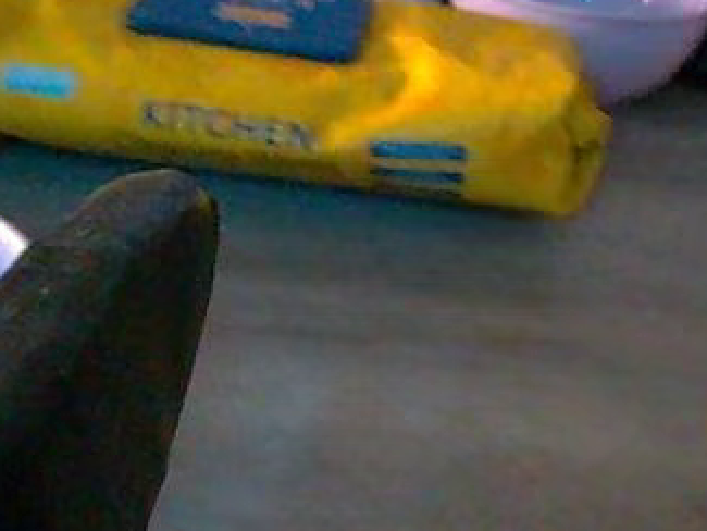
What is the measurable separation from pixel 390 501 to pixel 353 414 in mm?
32

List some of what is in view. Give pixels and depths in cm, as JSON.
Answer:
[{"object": "yellow wipes pack", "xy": [277, 88], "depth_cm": 31.2}]

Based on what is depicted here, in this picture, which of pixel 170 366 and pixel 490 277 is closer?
pixel 170 366

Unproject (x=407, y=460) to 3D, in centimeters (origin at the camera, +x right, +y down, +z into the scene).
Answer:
(1.4, 4.9, 23.1)

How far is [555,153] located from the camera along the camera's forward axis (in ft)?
0.985

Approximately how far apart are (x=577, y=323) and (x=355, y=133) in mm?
98

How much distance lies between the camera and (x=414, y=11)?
0.359 meters

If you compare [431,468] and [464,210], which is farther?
[464,210]

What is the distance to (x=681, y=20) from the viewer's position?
39.2 cm

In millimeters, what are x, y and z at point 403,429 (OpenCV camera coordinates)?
(13, 43, 240)

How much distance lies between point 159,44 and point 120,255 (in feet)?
0.881

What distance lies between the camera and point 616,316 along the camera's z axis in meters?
0.290

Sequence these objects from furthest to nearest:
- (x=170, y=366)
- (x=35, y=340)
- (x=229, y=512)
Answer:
(x=229, y=512) → (x=170, y=366) → (x=35, y=340)

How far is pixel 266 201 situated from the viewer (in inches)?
13.36

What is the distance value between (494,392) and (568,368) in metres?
0.027

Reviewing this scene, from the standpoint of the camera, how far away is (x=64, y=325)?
0.224 feet

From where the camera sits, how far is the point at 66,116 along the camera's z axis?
0.316 m

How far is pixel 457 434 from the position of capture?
0.789 feet
